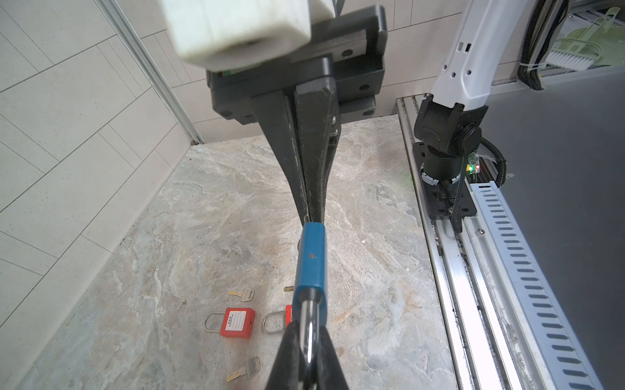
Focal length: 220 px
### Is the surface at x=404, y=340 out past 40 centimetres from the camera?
nope

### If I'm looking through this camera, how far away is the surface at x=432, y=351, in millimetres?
281 millimetres

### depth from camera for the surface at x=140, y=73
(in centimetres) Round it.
67 centimetres

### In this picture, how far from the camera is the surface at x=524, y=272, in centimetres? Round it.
30 centimetres

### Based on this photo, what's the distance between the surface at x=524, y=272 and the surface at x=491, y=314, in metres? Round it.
0.08 metres

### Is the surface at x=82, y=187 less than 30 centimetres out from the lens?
nope

